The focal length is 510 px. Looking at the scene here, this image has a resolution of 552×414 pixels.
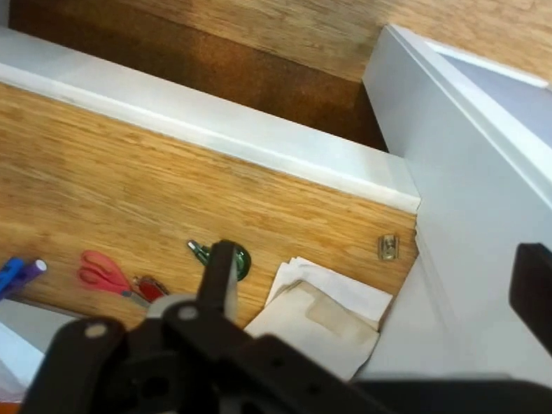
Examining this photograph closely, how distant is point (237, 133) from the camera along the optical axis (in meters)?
0.60

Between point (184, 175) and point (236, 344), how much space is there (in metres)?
0.51

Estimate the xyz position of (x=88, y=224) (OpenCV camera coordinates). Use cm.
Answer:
(-23.2, 2.1, 63.7)

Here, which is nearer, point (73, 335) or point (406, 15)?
point (73, 335)

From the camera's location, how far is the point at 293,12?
1.20m

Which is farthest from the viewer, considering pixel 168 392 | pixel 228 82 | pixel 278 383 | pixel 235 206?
pixel 228 82

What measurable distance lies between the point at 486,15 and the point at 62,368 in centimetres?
129.4

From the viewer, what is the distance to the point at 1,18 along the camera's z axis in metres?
1.20

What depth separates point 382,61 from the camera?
108.2cm

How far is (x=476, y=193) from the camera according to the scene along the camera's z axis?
483mm

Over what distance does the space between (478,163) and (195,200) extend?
317mm

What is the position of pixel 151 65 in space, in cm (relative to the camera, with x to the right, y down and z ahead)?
(-30.9, -35.2, 127.7)

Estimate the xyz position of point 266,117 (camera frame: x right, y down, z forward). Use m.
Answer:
(-0.013, -0.122, 0.695)

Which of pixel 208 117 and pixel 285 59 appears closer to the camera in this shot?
pixel 208 117

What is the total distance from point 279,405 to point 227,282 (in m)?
0.05

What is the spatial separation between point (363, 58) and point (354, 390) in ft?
4.05

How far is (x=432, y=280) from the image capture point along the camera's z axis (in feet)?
1.74

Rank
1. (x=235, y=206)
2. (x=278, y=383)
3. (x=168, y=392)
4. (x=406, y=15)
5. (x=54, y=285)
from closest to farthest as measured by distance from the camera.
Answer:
(x=278, y=383)
(x=168, y=392)
(x=235, y=206)
(x=54, y=285)
(x=406, y=15)

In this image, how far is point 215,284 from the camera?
0.431 ft

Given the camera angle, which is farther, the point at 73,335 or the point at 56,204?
the point at 56,204

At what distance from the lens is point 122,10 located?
1.23 metres

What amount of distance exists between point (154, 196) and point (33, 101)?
16.8 cm

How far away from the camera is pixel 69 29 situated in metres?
1.25
